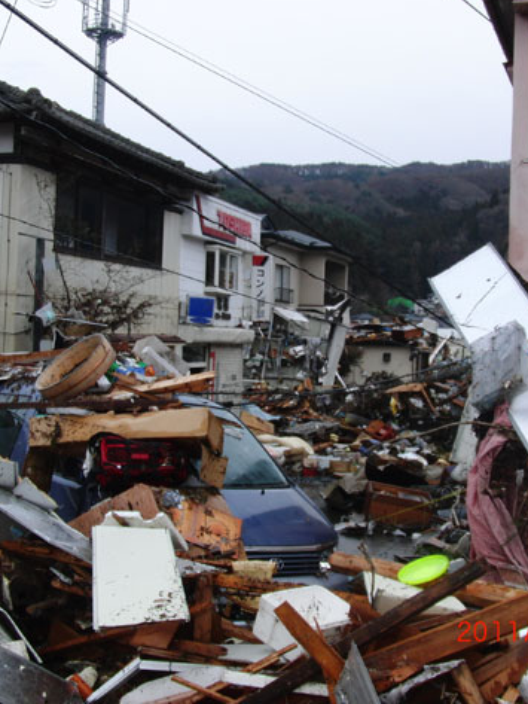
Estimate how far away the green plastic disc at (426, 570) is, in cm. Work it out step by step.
Edge pixels: (399, 581), (450, 559)
Actual size ≈ 33.0 cm
Size in pixels = sqrt((450 - 399)^2 + (581 - 559)^2) = 56 px
Focal length ≈ 700 px
Distance from the camera = focal length * actual size / size in pixels = 700 * 33.0 / 56 = 412.5 cm
